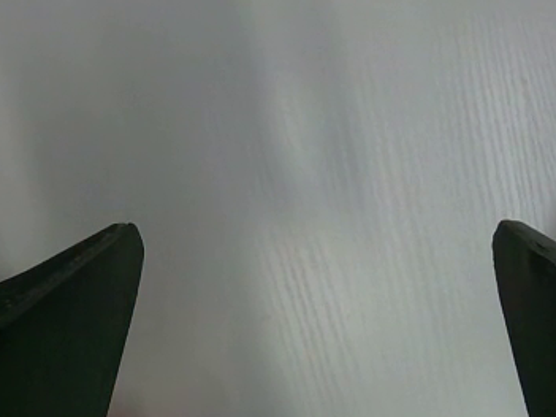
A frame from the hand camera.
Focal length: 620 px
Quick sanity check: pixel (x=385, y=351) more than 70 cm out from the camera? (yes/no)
No.

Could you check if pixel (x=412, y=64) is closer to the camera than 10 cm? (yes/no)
No.

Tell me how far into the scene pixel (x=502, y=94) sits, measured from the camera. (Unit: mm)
295

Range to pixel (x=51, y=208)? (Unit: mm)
289

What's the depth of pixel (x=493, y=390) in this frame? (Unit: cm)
31.8

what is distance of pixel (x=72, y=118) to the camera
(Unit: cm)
28.4

